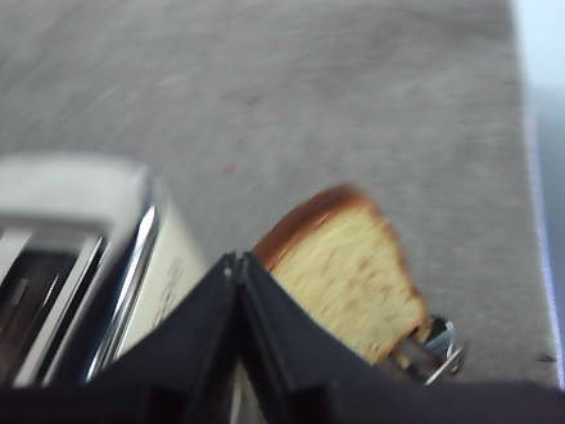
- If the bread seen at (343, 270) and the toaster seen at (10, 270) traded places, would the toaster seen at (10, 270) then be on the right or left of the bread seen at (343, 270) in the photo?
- Right
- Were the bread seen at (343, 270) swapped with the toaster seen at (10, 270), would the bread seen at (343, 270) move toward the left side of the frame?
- Yes
